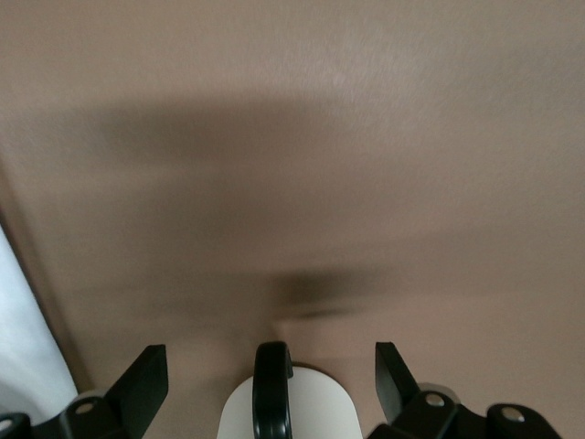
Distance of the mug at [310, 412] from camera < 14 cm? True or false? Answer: False.
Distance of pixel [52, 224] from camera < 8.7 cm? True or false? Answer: False.
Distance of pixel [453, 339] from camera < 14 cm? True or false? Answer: False.
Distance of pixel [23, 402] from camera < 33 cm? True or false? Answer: True.
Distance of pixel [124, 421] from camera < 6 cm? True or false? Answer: False.
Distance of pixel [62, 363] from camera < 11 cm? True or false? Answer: False.
